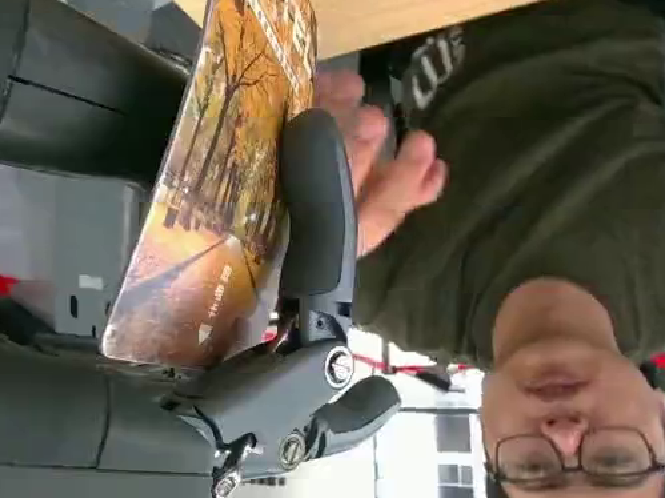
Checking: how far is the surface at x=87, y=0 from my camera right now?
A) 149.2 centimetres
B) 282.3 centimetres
A) 149.2 centimetres

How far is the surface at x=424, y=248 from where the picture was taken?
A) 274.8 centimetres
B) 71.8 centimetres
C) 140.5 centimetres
B) 71.8 centimetres

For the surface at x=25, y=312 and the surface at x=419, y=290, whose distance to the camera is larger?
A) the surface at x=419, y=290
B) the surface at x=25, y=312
B) the surface at x=25, y=312

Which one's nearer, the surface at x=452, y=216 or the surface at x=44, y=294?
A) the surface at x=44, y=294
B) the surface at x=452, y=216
B) the surface at x=452, y=216

